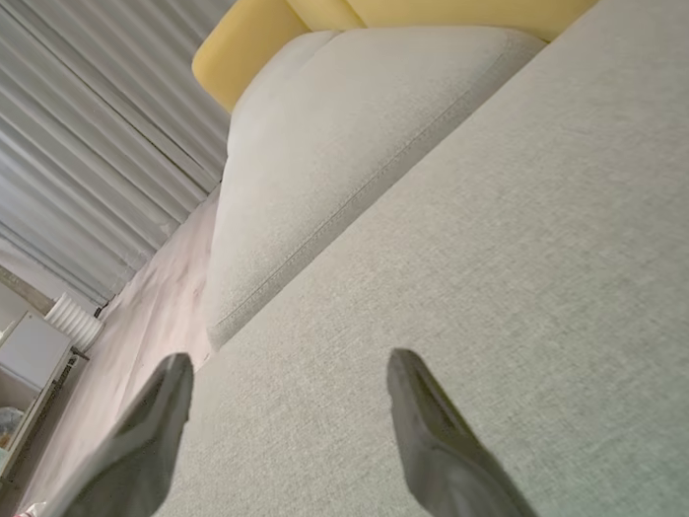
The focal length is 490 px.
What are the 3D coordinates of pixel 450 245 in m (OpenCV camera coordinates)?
(0.064, -0.007, 0.309)

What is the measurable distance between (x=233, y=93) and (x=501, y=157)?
2.65 meters

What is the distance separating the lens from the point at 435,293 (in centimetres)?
28.4

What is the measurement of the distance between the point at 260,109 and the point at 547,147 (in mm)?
1458

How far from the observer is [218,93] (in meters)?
2.76

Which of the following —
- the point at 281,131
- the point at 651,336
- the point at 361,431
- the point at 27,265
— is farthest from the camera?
the point at 27,265

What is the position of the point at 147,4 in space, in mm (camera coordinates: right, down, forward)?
(-1270, -1629, 3215)

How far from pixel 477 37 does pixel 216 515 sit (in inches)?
24.45

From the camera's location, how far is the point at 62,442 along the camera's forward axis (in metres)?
2.10

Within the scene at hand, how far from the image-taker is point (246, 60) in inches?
105.42

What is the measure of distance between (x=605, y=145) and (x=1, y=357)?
2948 mm

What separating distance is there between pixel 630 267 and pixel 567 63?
0.22 metres

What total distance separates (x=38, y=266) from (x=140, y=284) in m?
1.03

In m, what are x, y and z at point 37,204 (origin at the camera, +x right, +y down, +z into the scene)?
(-2.312, -0.423, 3.503)

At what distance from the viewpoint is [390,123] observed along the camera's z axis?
2.120 feet

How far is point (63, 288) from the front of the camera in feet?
12.07

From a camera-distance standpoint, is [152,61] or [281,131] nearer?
[281,131]

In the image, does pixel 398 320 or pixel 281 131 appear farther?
pixel 281 131

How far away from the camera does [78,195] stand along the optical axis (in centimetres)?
353.5

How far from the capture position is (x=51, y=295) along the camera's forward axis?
344.4 centimetres

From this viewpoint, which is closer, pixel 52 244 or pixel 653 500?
pixel 653 500

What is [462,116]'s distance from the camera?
59.7 cm

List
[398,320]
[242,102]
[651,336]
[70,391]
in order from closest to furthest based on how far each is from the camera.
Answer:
[651,336]
[398,320]
[242,102]
[70,391]
